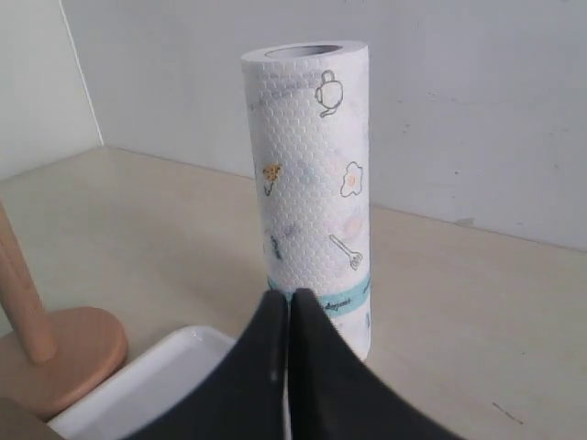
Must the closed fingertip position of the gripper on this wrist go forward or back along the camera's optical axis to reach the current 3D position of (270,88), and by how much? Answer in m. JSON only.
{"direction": "forward", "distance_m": 0.146}

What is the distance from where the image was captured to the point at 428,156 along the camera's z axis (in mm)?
523

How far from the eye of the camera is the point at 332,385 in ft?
0.242

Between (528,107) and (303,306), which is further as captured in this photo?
(528,107)

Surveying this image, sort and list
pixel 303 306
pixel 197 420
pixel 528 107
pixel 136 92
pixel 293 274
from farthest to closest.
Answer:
pixel 136 92, pixel 528 107, pixel 293 274, pixel 303 306, pixel 197 420

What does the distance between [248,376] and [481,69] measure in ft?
1.458

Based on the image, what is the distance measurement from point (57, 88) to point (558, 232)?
902mm

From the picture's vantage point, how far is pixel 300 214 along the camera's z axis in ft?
0.977

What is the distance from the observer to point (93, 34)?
87.7 centimetres

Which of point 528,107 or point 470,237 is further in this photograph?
point 470,237

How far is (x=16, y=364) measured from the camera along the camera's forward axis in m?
0.384

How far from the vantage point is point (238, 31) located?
2.060 ft

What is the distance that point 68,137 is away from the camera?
954mm

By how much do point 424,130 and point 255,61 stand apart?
30.0 centimetres

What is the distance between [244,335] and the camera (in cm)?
9.1

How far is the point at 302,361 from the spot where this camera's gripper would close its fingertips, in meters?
0.035

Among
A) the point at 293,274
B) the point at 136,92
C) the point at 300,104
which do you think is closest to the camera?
the point at 300,104

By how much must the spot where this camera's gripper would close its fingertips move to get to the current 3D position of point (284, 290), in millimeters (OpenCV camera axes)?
(-5, 34, 212)

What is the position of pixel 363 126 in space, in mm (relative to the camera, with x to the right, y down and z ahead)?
(45, -48, 288)

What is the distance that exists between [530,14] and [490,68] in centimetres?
5.7

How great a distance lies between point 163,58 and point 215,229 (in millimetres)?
342

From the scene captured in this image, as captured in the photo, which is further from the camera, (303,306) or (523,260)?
(523,260)

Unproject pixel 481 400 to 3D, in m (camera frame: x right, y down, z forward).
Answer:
(0.131, 0.138, 0.316)

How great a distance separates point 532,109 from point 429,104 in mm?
103

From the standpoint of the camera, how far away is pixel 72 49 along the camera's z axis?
36.32 inches

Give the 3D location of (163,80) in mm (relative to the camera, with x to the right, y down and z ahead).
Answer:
(-222, -209, 786)

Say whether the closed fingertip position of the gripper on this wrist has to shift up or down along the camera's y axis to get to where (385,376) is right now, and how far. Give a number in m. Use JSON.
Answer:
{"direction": "down", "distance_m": 0.101}
